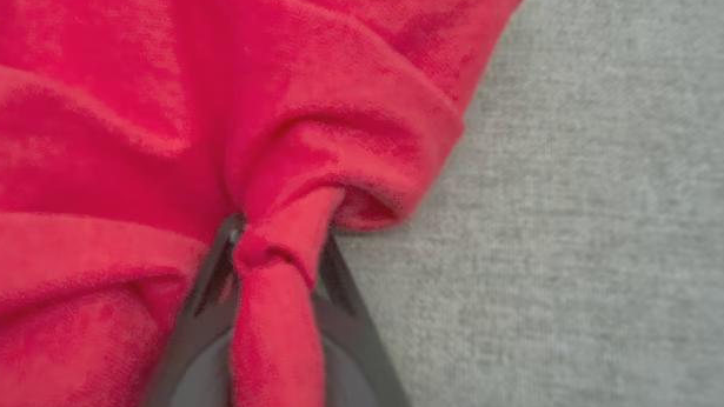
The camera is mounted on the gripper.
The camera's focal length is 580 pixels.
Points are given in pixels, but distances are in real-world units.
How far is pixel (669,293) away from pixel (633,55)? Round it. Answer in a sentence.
Measured point to point, pixel (669,293) and pixel (633,55) are 2 inches apart.
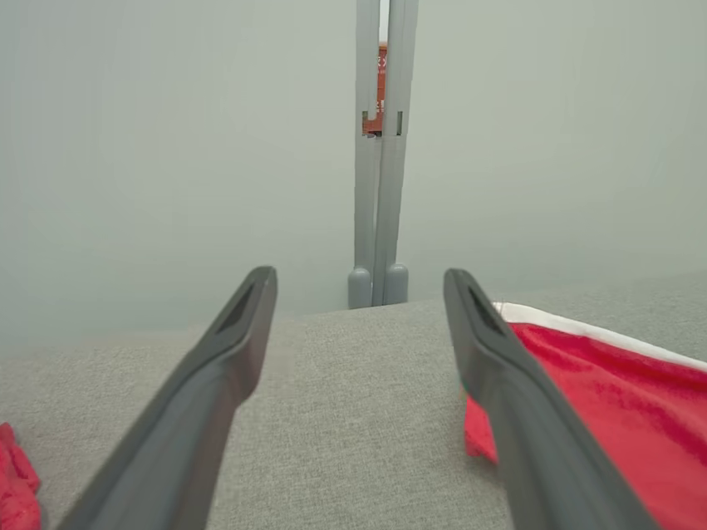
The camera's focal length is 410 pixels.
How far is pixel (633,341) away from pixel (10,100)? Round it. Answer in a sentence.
Measured point to point, pixel (633,341) and pixel (10,100) are 27 inches apart.
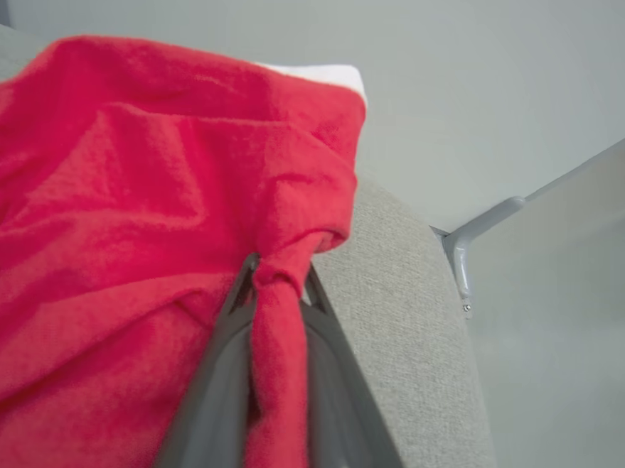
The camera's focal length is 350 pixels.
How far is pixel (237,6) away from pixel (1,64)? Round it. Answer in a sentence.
Measured point to point, pixel (237,6) and pixel (1,64) are 13 inches apart.
